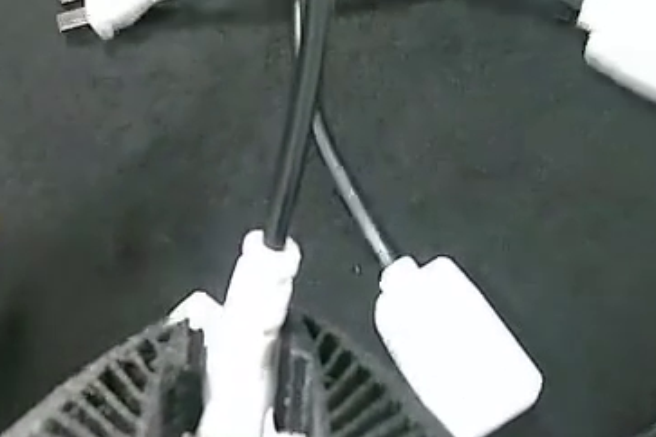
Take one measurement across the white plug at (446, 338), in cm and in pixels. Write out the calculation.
Actual span ≈ 5.8 cm
Edge pixels: (392, 263), (506, 421)
Span in pixels = sqrt((506 - 392)^2 + (421 - 263)^2) = 195 px
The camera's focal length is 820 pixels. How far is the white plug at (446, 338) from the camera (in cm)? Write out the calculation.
Distance = focal length * actual span / span in pixels = 820 * 5.8 / 195 = 24.4 cm
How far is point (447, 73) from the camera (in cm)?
28.7
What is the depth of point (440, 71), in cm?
28.7
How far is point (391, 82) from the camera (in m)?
0.29
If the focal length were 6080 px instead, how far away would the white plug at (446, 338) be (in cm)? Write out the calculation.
Distance = focal length * actual span / span in pixels = 6080 * 5.8 / 195 = 180.8 cm
